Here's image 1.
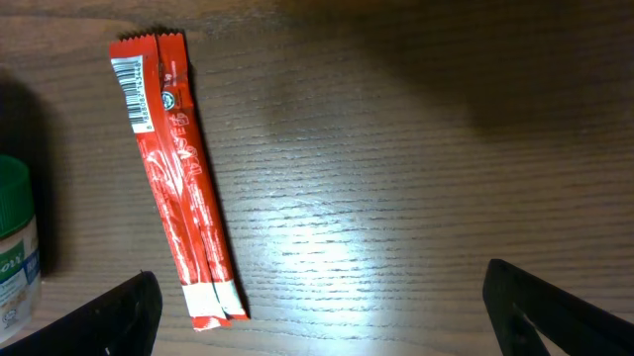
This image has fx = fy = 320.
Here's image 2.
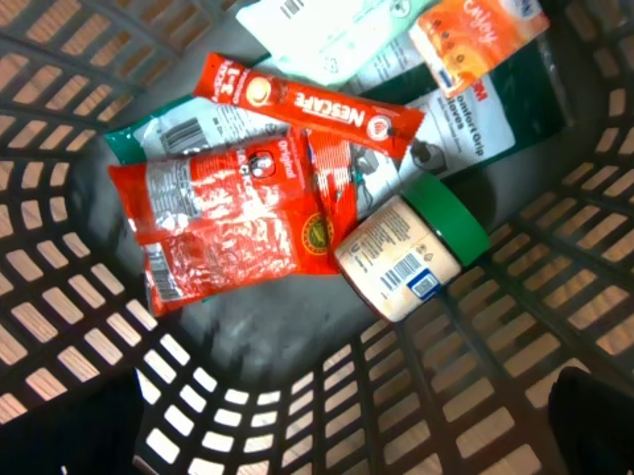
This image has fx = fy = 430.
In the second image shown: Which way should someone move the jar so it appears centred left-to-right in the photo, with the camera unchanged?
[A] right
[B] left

[B] left

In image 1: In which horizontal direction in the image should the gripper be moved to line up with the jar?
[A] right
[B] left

[B] left

